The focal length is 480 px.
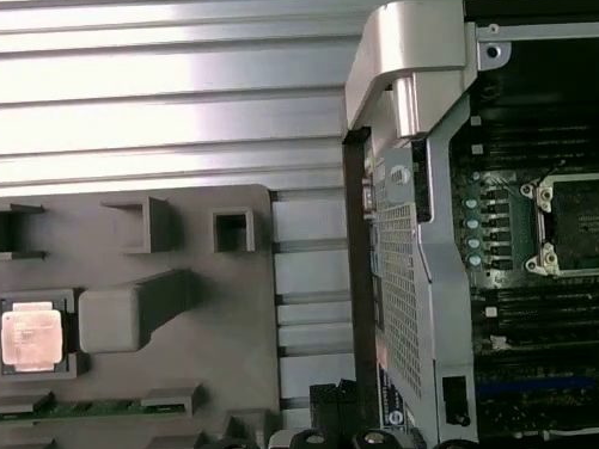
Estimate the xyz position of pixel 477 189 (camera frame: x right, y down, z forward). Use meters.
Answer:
(0.131, -0.026, 0.345)

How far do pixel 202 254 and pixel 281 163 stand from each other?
0.092 m

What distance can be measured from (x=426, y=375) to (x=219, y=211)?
0.174 metres

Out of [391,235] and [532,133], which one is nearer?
[391,235]

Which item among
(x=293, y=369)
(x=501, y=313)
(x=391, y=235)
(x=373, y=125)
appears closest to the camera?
(x=391, y=235)

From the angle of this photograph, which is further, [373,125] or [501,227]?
[501,227]

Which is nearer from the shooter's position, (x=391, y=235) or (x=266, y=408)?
(x=391, y=235)

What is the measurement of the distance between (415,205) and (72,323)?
273 mm

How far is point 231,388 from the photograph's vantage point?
357mm

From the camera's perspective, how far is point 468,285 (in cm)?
19.3

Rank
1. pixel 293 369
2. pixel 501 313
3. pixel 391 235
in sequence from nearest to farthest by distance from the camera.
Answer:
pixel 391 235
pixel 501 313
pixel 293 369

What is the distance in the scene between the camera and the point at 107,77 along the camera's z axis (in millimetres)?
367

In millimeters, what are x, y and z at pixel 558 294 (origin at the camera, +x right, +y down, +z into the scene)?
(190, 51, 344)

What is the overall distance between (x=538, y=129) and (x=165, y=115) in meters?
0.281

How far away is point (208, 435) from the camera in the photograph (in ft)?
1.160

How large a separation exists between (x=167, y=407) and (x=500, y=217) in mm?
275

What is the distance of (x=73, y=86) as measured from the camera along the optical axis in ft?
1.202

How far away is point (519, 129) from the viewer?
345mm

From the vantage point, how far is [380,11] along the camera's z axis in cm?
20.2

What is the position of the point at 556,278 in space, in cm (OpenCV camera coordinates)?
(18.9, 4.0, 34.4)

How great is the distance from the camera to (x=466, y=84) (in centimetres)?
19.9

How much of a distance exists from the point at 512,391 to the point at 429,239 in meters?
0.191

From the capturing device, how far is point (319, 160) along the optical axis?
1.203 ft
